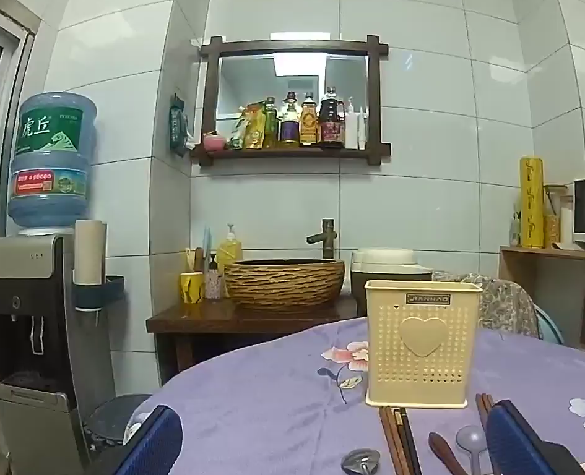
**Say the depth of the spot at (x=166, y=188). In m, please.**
about 1.23 m

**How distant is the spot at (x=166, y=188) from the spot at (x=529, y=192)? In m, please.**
about 1.32 m

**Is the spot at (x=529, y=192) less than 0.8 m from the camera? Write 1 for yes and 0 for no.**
0

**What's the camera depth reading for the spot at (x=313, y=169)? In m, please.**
about 1.48 m

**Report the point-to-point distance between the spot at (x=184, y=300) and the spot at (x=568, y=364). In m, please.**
about 1.18 m

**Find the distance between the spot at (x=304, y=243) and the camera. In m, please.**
about 1.48 m

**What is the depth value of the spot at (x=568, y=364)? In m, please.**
about 0.50 m

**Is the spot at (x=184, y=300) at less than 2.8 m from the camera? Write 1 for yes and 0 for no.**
1

